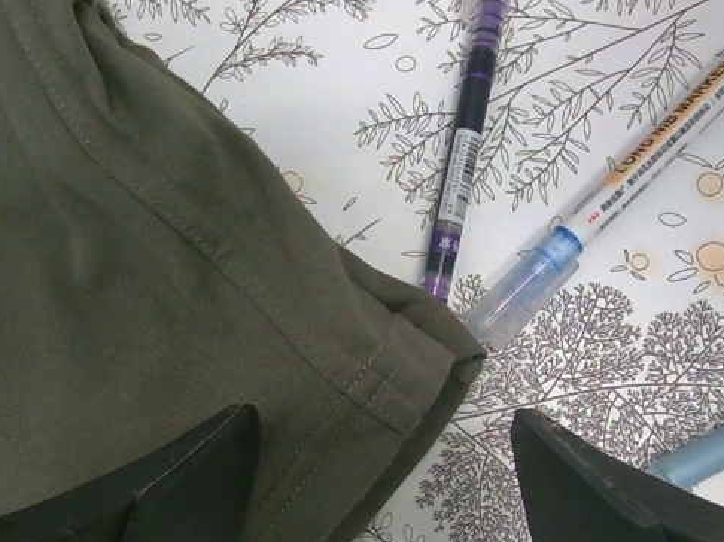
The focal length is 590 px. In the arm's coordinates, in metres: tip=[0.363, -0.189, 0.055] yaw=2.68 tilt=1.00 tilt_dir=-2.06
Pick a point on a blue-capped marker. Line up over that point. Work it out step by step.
Blue-capped marker: at (511, 304)
Spot straight below the gripper: (383, 421)
Gap right in the picture ≈ 0.039 m
Gap up in the picture ≈ 0.035 m
Picture right, in the arm's axes = (cos(yaw), sin(yaw)) = (cos(2.68), sin(2.68)) = (-0.895, 0.445)
Picture up, in the arm's axes = (-sin(yaw), cos(yaw)) = (-0.445, -0.895)
Move = gap right × picture right + gap up × picture up = 0.039 × (-0.895, 0.445) + 0.035 × (-0.445, -0.895) = (-0.050, -0.014) m
Goal = tip + move = (0.363, -0.189) + (-0.050, -0.014) = (0.313, -0.203) m
Length of the move = √((-0.050)² + (-0.014)²) = 0.052 m
Lined up to begin with (within 0.02 m)? 0.052 ≥ 0.02, so no
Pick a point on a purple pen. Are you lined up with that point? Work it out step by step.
Purple pen: at (452, 188)
Spot straight below the gripper: (383, 421)
Gap right in the picture ≈ 0.022 m
Gap up in the picture ≈ 0.071 m
Picture right, in the arm's axes = (cos(yaw), sin(yaw)) = (cos(2.68), sin(2.68)) = (-0.895, 0.445)
Picture up, in the arm's axes = (-sin(yaw), cos(yaw)) = (-0.445, -0.895)
Move = gap right × picture right + gap up × picture up = 0.022 × (-0.895, 0.445) + 0.071 × (-0.445, -0.895) = (-0.051, -0.054) m
Goal = tip + move = (0.363, -0.189) + (-0.051, -0.054) = (0.312, -0.243) m
Length of the move = √((-0.051)² + (-0.054)²) = 0.074 m
Lined up (within 0.02 m)? 0.074 ≥ 0.02, so no
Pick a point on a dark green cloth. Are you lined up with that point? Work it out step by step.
Dark green cloth: at (130, 277)
Spot straight below the gripper: (383, 421)
Gap right in the picture ≈ -0.068 m
Gap up in the picture ≈ 0.039 m
Picture right, in the arm's axes = (cos(yaw), sin(yaw)) = (cos(2.68), sin(2.68)) = (-0.895, 0.445)
Picture up, in the arm's axes = (-sin(yaw), cos(yaw)) = (-0.445, -0.895)
Move = gap right × picture right + gap up × picture up = -0.068 × (-0.895, 0.445) + 0.039 × (-0.445, -0.895) = (0.044, -0.065) m
Goal = tip + move = (0.363, -0.189) + (0.044, -0.065) = (0.407, -0.254) m
Length of the move = √(0.044² + (-0.065)²) = 0.078 m
Lined up (within 0.02 m)? 0.078 ≥ 0.02, so no
